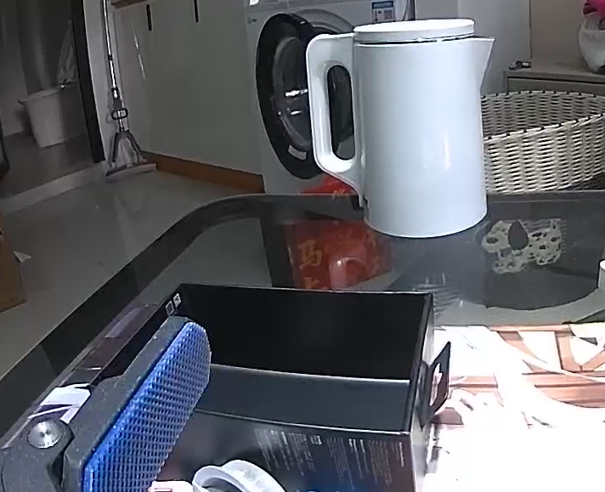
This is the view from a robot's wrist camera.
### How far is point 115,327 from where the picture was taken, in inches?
Estimated at 17.8 in.

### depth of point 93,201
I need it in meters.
Maybe 2.187 m.

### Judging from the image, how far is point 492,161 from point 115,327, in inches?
It comes to 29.7 in.

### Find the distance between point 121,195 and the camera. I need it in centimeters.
Roughly 220.2 cm from the viewpoint.

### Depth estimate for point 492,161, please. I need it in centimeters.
Close to 93.5 cm.

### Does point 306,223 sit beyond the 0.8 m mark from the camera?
no

